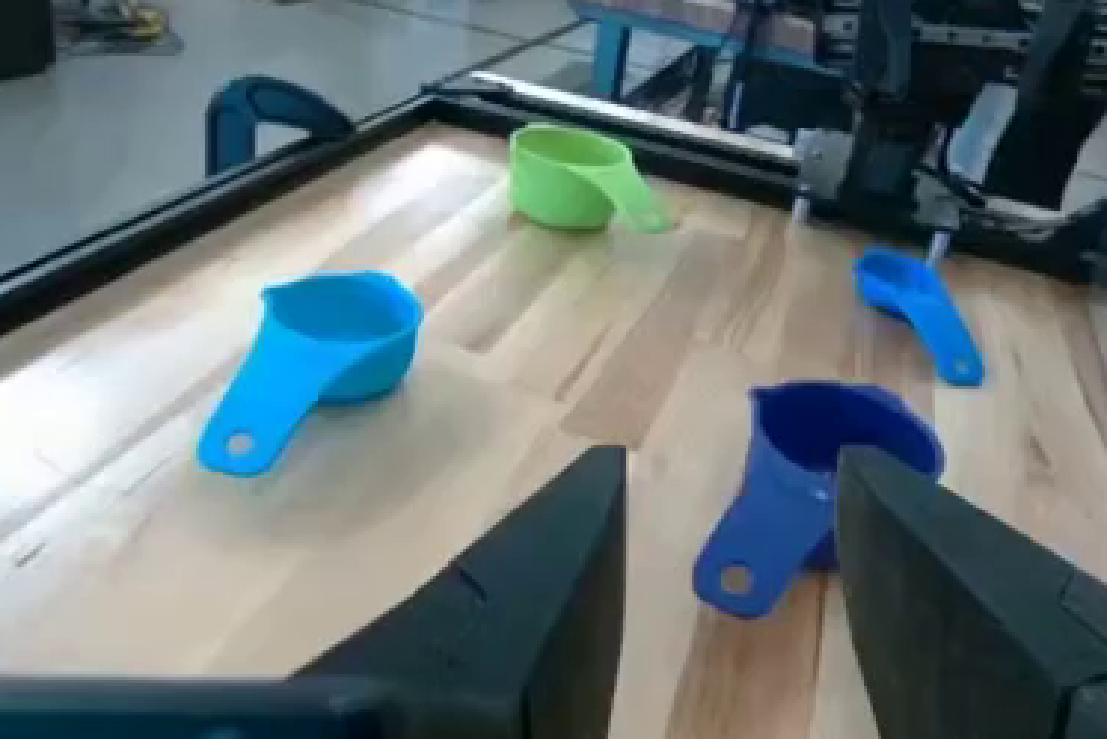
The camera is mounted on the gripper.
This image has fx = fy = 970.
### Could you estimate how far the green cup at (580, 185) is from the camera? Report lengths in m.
The green cup at (580, 185) appears at a camera distance of 0.614 m.

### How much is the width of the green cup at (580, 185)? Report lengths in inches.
For the green cup at (580, 185), the width is 3.4 in.

